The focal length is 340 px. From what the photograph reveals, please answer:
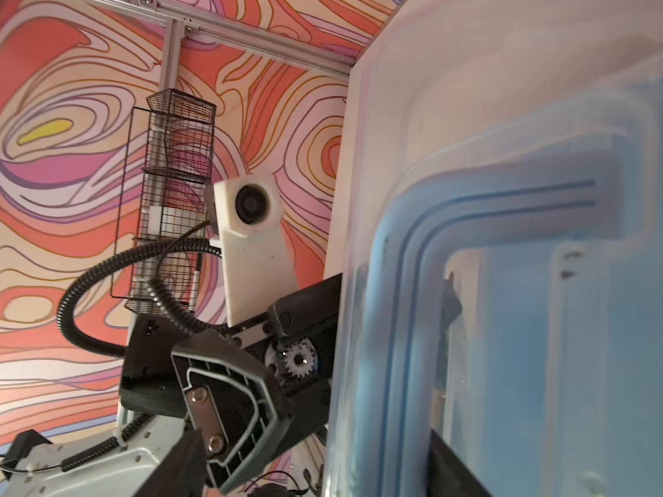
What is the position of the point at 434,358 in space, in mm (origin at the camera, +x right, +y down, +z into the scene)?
(23, 24, 79)

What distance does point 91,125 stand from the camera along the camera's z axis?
24.87 inches

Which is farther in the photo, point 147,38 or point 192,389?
point 147,38

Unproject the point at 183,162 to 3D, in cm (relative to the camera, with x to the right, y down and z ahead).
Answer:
(-29.8, -16.0, 65.2)

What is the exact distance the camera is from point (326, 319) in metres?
0.198

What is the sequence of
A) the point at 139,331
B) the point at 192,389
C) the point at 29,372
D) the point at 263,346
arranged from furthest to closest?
the point at 29,372, the point at 139,331, the point at 263,346, the point at 192,389

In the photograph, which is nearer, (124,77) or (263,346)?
(263,346)

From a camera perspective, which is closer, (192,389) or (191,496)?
(191,496)

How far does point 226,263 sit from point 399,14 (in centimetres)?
54.8

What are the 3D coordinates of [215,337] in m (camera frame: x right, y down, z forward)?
(-0.053, 0.038, 0.146)

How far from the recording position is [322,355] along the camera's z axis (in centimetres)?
19.7

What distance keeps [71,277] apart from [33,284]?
6.7cm

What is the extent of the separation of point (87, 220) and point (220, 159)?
0.949ft

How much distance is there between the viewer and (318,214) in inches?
31.22

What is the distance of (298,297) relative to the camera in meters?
0.194

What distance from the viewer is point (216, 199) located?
0.637ft

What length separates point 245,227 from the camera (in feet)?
0.629

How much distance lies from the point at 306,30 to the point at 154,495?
793mm

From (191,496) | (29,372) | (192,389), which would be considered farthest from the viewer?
(29,372)

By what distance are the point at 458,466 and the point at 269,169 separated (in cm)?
73.0

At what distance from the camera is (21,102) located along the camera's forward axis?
1.949ft

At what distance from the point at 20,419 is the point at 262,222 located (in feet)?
2.489

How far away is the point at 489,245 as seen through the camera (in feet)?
0.273
